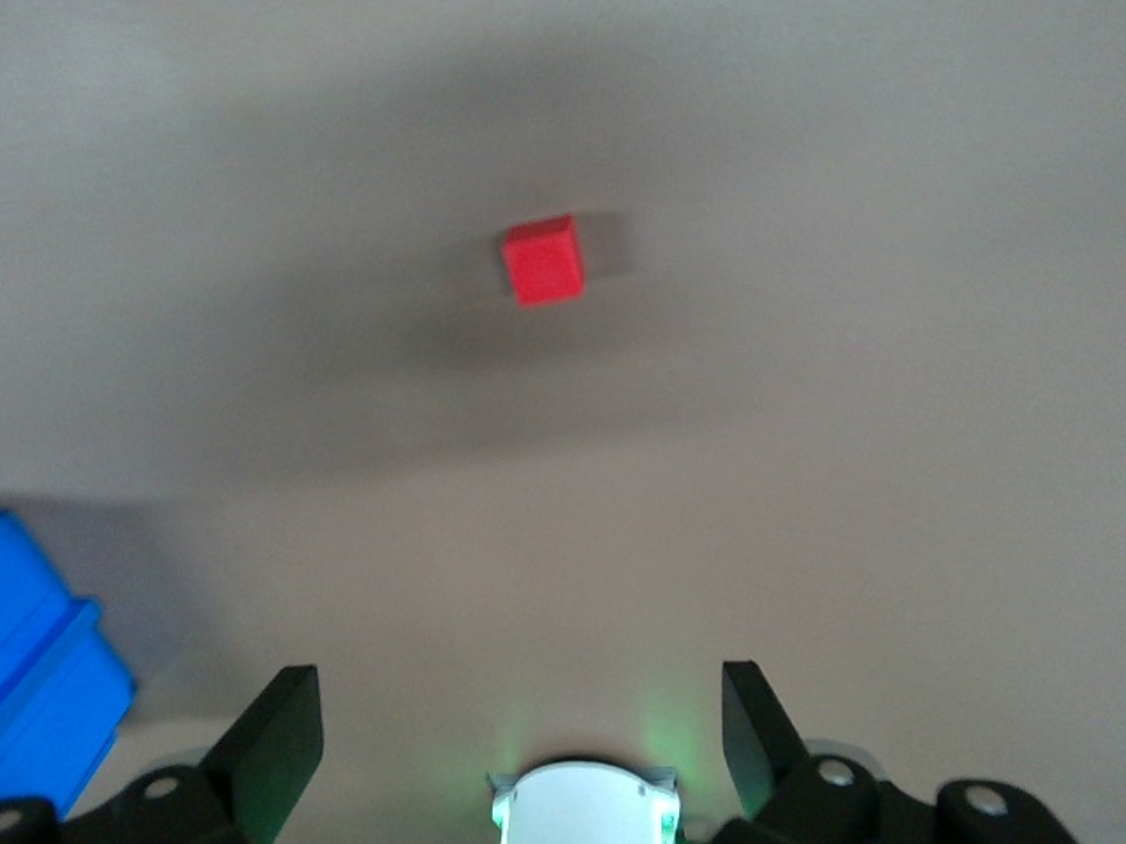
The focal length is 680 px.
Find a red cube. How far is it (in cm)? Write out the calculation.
Pixel: (541, 250)
Edges: (535, 221), (552, 301)
Span in pixels = √((552 − 535)² + (301 − 221)²) = 82 px
True span ≈ 4.4 cm
Depth = focal length × true span ÷ span in pixels = 680 × 4.4 ÷ 82 = 36.5 cm
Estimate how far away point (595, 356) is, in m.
0.425
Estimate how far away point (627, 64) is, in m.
0.337
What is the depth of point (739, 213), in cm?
37.2
